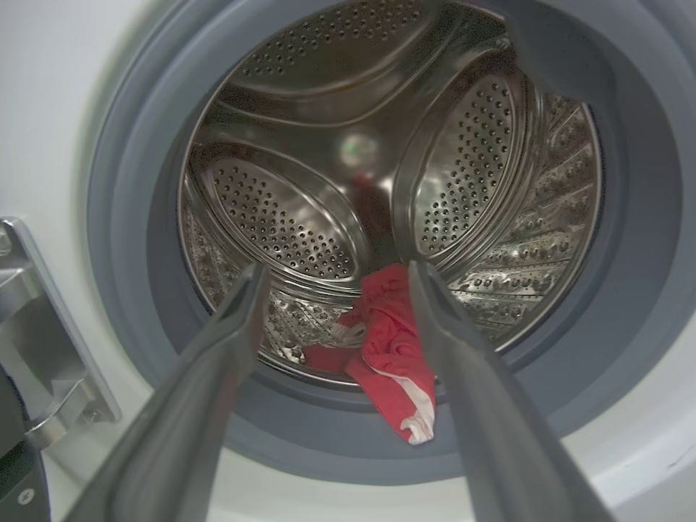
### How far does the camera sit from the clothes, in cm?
It's roughly 38.4 cm from the lens.

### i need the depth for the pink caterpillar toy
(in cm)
I can't see the pink caterpillar toy here.

